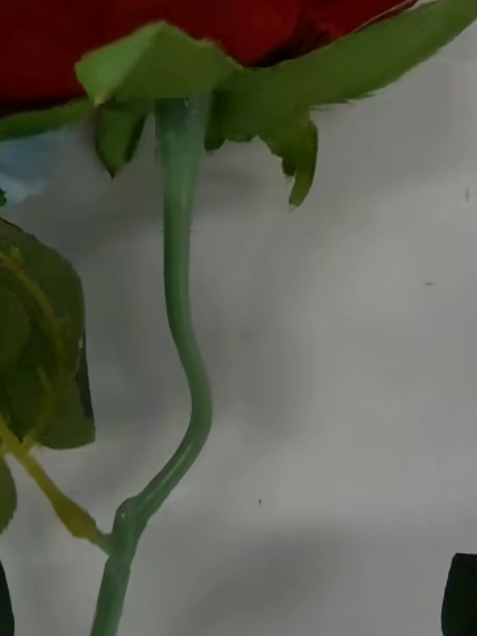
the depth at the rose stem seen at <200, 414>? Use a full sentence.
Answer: The camera is separated from the rose stem seen at <200, 414> by 12.7 cm.
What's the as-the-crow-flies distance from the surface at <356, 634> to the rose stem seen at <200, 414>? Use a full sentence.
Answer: Between the surface at <356, 634> and the rose stem seen at <200, 414>, the distance is 8.0 cm.
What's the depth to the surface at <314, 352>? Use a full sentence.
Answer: The surface at <314, 352> appears at a camera distance of 12.7 cm.
